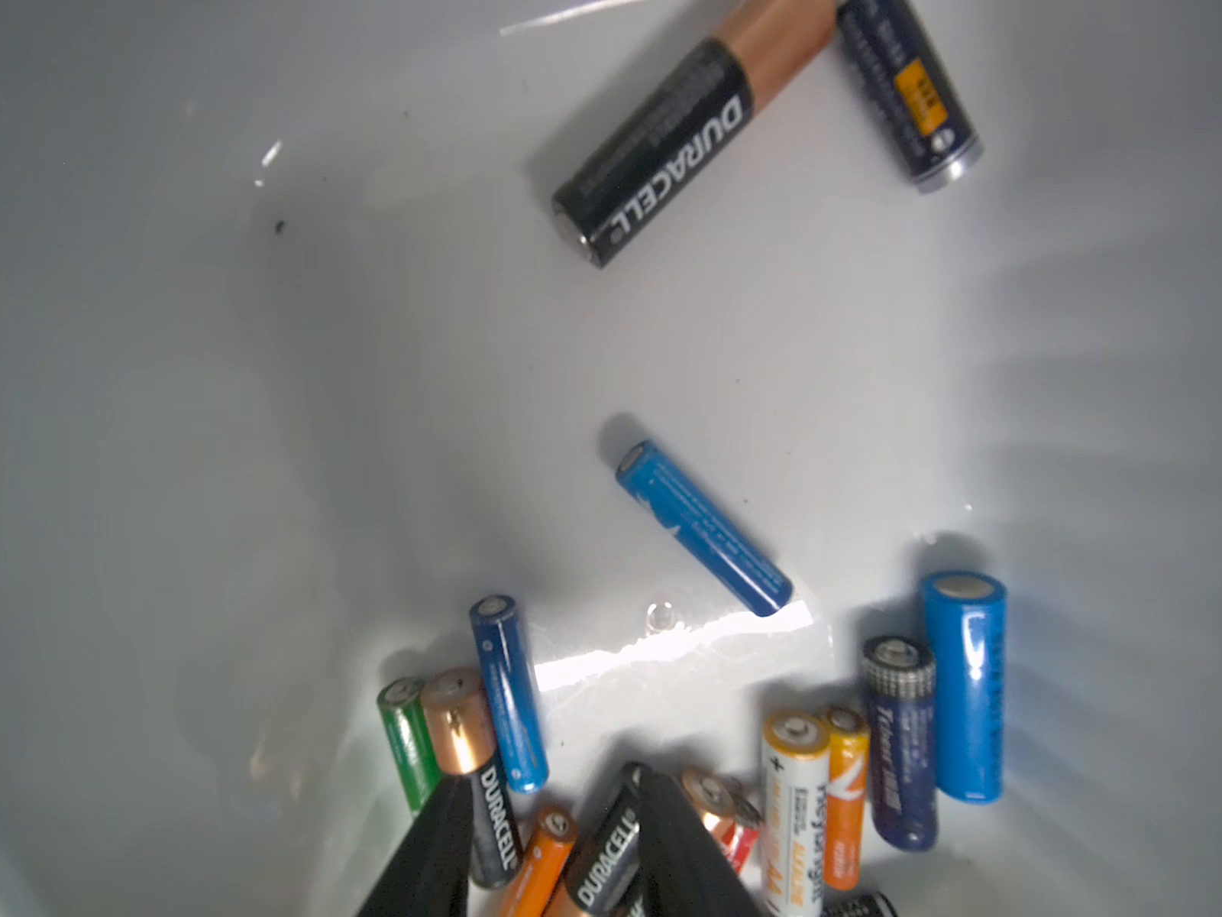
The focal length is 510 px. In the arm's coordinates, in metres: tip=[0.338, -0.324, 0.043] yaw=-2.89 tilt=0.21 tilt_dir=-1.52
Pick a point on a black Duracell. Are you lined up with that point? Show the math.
Black Duracell: pixel (607, 858)
Going straight down, the gripper lands at: (552, 687)
Gap right in the image ≈ 0.013 m
Gap up in the image ≈ -0.038 m
Image right, in the arm's axes = (cos(yaw), sin(yaw)) = (cos(-2.89), sin(-2.89)) = (-0.969, -0.249)
Image up, in the arm's axes = (-sin(yaw), cos(yaw)) = (0.249, -0.969)
Move = gap right × image right + gap up × image up = 0.013 × (-0.969, -0.249) + (-0.038) × (0.249, -0.969) = (-0.022, 0.034) m
Goal = tip + move = (0.338, -0.324) + (-0.022, 0.034) = (0.316, -0.290) m
Distance to move = √((-0.022)² + 0.034²) = 0.040 m
Lined up (within 0.02 m)? 0.040 ≥ 0.02, so no
